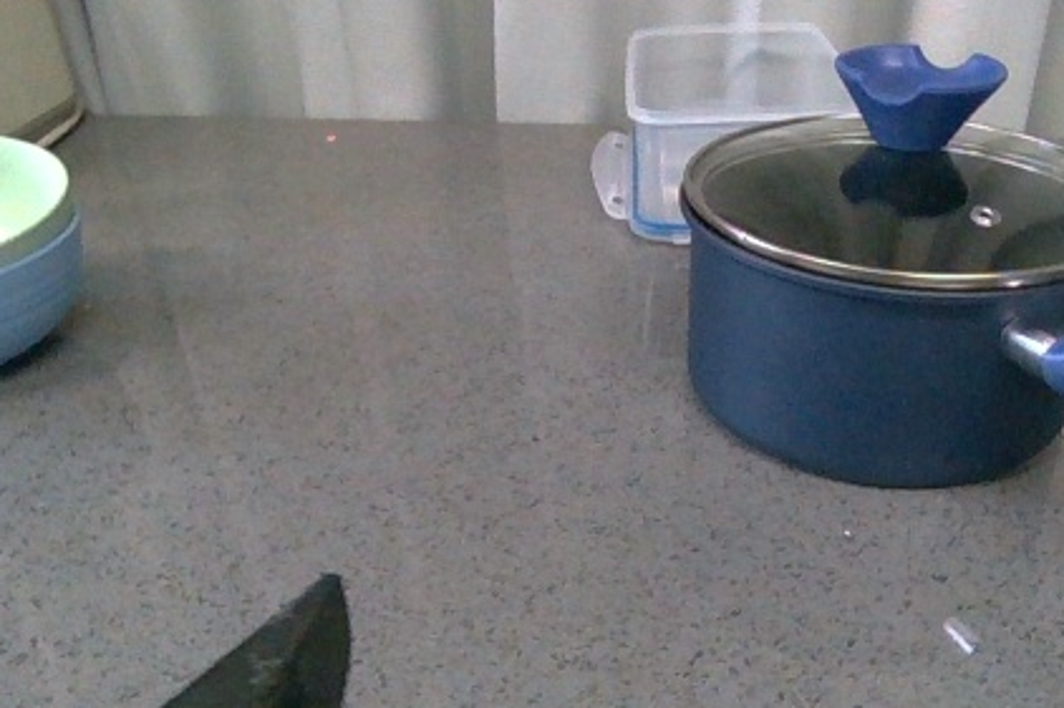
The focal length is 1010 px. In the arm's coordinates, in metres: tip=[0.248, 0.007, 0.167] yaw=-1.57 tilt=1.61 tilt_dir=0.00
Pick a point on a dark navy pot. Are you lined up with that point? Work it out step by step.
Dark navy pot: pixel (903, 306)
Where the gripper would land if it went straight down: below the picture
Offset right in the picture ≈ 0.080 m
Offset up in the picture ≈ 0.225 m
Picture right, in the arm's axes = (cos(yaw), sin(yaw)) = (cos(-1.57), sin(-1.57)) = (0.001, -1.000)
Picture up, in the arm's axes = (-sin(yaw), cos(yaw)) = (1.000, 0.001)
Move = offset right · picture right + offset up · picture up = 0.080 · (0.001, -1.000) + 0.225 · (1.000, 0.001) = (0.225, -0.080) m
Goal = tip + move = (0.248, 0.007) + (0.225, -0.080) = (0.473, -0.073) m
Distance to move = √(0.225² + (-0.080)²) = 0.239 m
Lined up (within 0.02 m)? 0.239 ≥ 0.02, so no
